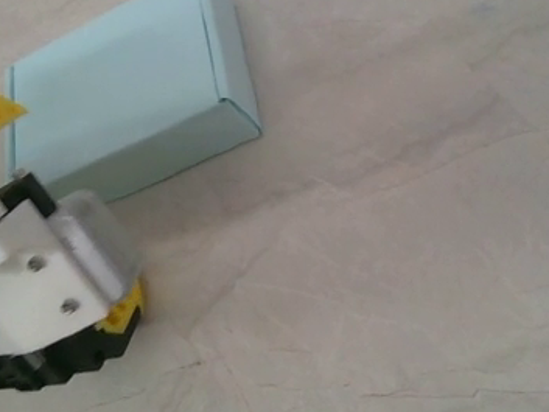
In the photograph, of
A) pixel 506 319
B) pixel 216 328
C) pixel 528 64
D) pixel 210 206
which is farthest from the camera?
pixel 210 206

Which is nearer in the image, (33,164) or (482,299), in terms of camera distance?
(482,299)

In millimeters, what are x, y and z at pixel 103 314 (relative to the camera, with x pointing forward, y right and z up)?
(229, -64, -41)

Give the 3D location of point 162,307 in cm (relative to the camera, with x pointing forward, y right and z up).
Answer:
(33.9, -6.2, -5.6)

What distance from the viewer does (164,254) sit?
0.35m

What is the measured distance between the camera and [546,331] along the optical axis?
256 millimetres

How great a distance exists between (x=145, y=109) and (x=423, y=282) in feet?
0.57

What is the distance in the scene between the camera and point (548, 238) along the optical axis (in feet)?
0.88

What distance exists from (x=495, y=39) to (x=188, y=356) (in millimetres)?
227

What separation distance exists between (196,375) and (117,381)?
0.165ft

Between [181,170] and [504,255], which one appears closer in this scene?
[504,255]

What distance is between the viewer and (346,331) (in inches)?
11.49

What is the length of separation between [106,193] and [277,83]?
0.400 ft

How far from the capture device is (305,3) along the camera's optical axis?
36.6 cm

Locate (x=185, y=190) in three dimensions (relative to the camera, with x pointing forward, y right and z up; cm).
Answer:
(35.8, -5.2, 0.9)

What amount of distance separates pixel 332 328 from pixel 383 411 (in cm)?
4.4

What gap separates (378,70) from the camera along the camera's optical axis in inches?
12.98

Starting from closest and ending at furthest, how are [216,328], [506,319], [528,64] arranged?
[506,319], [528,64], [216,328]

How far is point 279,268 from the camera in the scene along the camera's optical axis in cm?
31.7

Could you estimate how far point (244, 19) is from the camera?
382 mm

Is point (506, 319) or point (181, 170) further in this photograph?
point (181, 170)

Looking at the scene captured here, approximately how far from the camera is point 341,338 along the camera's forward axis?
0.29 meters

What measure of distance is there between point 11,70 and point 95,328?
0.20 m
